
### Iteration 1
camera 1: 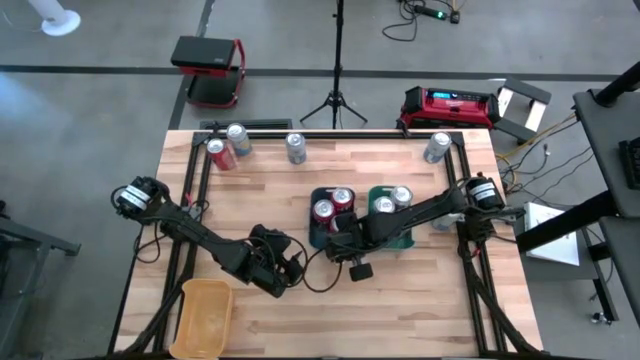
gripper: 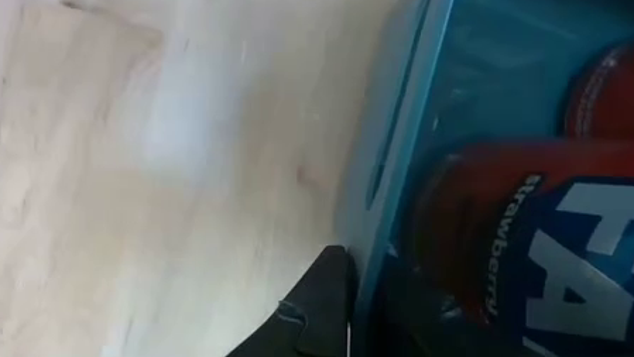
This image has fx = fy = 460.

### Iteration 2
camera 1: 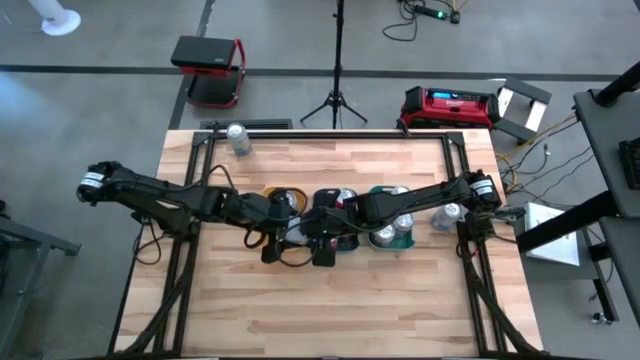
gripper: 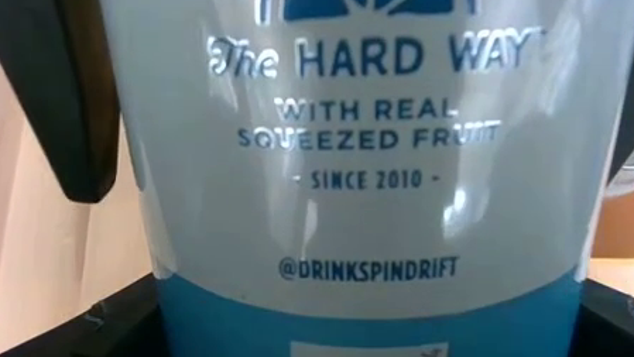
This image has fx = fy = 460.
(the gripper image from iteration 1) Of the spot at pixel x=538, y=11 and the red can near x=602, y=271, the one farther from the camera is the spot at pixel x=538, y=11.
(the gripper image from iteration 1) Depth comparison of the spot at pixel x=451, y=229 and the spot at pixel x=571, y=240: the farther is the spot at pixel x=451, y=229.
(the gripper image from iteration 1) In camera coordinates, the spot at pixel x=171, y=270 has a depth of sixteen centimetres.
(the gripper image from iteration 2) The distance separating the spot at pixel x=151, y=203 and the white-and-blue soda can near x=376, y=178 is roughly three centimetres.
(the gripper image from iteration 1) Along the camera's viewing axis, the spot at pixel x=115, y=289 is fifteen centimetres out.
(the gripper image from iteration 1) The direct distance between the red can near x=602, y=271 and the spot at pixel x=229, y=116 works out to twelve centimetres.
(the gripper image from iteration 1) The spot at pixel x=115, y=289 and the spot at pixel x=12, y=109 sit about seven centimetres from each other.
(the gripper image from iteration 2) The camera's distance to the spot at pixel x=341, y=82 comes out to four centimetres.
